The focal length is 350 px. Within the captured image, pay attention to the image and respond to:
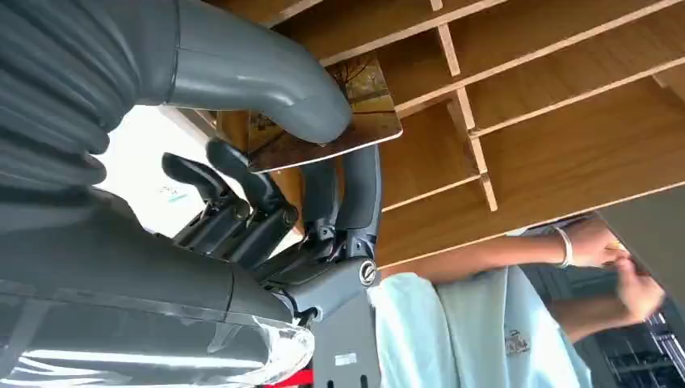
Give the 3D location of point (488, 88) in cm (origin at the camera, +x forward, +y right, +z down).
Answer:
(17.1, 7.1, -5.3)

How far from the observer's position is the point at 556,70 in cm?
15.9

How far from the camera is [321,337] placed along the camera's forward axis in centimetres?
109.4

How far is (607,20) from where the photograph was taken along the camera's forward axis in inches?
5.08

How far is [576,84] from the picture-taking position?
0.498ft

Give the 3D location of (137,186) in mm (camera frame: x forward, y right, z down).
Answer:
(316, -187, -9)

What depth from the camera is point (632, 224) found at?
234 mm

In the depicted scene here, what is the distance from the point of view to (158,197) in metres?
0.34

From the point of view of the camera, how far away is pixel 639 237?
0.23 m

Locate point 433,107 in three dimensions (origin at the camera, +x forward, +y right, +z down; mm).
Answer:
(214, 55, -55)

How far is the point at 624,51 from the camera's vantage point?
148 mm

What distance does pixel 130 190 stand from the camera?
320mm
